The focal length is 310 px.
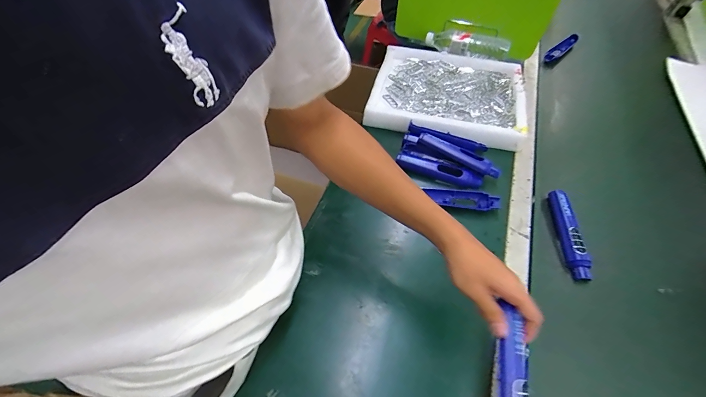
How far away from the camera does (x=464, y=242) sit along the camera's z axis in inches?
13.90

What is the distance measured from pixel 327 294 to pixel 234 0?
41.3 cm

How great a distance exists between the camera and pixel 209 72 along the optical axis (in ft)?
0.569

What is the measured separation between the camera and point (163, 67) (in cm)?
15.6

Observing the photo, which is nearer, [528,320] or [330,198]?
[528,320]

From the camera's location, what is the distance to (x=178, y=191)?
19.7 centimetres

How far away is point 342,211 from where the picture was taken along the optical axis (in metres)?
0.589

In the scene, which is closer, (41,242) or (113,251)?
(41,242)

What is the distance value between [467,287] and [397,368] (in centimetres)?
17.6

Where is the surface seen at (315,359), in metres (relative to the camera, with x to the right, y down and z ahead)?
(-0.053, 0.228, 0.439)

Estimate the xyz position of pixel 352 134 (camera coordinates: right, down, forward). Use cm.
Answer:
(0.0, -7.8, 37.7)

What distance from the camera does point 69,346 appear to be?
7.43 inches

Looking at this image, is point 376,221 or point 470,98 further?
point 470,98

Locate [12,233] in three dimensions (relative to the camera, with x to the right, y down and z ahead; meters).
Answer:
(-0.158, 0.016, 0.143)

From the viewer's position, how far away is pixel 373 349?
0.451 meters

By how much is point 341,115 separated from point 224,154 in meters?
0.195

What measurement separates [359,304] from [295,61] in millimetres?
362

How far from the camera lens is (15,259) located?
5.84 inches

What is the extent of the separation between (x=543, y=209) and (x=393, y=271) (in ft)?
1.144

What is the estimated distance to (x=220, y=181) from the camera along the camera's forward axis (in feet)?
0.728

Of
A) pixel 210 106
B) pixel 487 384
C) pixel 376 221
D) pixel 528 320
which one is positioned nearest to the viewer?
pixel 210 106

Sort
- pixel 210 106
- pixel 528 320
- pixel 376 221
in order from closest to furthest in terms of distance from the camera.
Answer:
1. pixel 210 106
2. pixel 528 320
3. pixel 376 221

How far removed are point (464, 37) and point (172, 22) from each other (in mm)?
870
